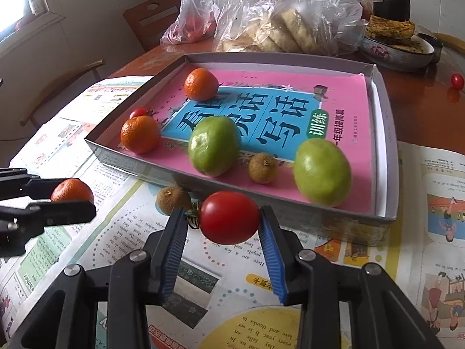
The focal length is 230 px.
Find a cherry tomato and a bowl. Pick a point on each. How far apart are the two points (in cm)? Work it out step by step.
Cherry tomato: pixel (229, 216), depth ≈ 10.4 cm
Bowl: pixel (401, 59), depth ≈ 26.2 cm
Offset across the image ≈ 34.3 cm
Depth offset = 26.2 - 10.4 = 15.8 cm
Total distance = sqrt(offset across the image^2 + depth offset^2) = sqrt(34.3^2 + 15.8^2) = 37.8 cm
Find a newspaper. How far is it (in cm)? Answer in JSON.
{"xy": [243, 322], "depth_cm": 11.3}
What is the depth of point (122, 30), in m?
1.069
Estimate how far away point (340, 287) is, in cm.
6.3
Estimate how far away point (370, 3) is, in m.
0.376
